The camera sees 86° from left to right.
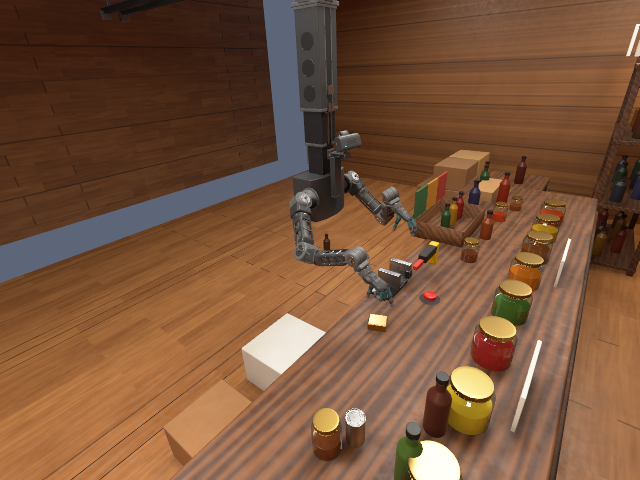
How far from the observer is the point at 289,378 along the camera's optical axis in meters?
1.419

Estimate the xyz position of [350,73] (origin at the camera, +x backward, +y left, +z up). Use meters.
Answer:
(-6.107, -0.543, 2.966)

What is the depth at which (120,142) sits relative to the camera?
5.473 metres

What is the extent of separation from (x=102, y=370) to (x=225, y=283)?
130.4 centimetres

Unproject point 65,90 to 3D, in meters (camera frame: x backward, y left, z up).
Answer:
(-4.759, 3.533, 2.075)

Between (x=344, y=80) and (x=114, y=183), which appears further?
(x=344, y=80)

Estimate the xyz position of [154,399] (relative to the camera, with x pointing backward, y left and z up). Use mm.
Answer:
(-2337, 1128, -1087)

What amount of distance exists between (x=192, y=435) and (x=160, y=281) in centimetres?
219.9

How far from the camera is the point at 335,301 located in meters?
3.232

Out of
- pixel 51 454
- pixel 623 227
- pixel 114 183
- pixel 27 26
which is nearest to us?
pixel 51 454

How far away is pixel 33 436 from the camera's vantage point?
212.9 cm

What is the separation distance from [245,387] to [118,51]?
210.86 inches

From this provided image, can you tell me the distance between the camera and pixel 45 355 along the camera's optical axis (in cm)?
275.1

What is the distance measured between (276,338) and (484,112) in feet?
15.027

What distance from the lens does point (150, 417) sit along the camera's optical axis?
2215 millimetres

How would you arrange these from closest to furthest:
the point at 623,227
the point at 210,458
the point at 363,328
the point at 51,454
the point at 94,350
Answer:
the point at 210,458 → the point at 363,328 → the point at 51,454 → the point at 94,350 → the point at 623,227

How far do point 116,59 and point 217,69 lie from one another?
5.957ft

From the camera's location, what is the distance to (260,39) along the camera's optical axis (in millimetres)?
7075

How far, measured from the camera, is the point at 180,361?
8.648ft

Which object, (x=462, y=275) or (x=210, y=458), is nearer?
(x=210, y=458)

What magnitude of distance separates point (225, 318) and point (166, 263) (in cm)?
140.2

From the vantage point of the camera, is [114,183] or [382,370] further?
[114,183]

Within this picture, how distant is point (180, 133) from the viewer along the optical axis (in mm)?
6221
